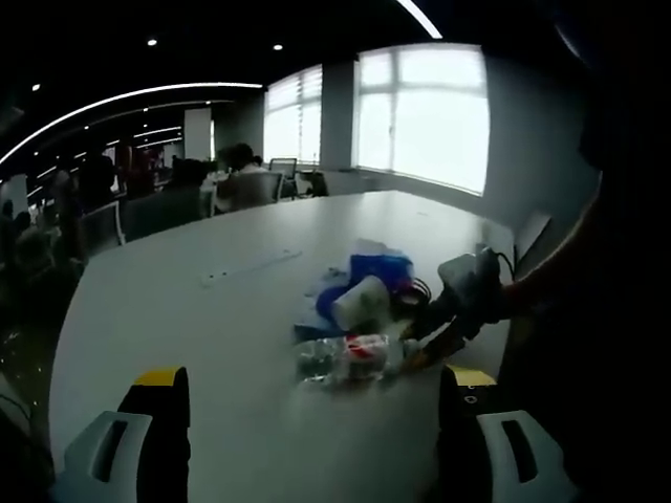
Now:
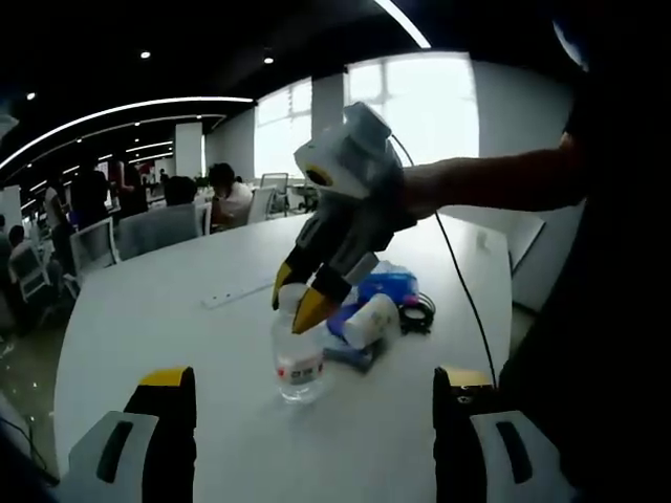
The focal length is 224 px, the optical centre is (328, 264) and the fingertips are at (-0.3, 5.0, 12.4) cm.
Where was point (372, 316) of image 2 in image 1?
[360, 298]
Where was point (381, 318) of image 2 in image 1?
[369, 299]
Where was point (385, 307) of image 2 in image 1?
[375, 289]
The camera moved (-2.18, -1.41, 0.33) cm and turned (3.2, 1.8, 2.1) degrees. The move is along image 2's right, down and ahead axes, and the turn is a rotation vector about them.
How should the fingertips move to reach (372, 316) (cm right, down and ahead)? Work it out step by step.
Same point in image 1: (360, 298)
Lens distortion: too large to triangulate
Depth: about 34.8 cm
Right of the camera: about 7.0 cm
Down from the camera: about 8.4 cm
Offset = (right, down, depth) - fingertips = (7.0, 8.4, 34.8) - (-0.3, 5.0, 12.4) = (7.3, 3.4, 22.4) cm
Is that point where the fingertips would close? no
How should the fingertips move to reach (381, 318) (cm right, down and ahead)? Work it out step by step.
Same point in image 1: (369, 299)
Lens distortion: too large to triangulate
Depth: about 34.7 cm
Right of the camera: about 8.4 cm
Down from the camera: about 8.6 cm
Offset = (right, down, depth) - fingertips = (8.4, 8.6, 34.7) - (-0.3, 5.0, 12.4) = (8.7, 3.6, 22.3) cm
Is that point where the fingertips would close? no
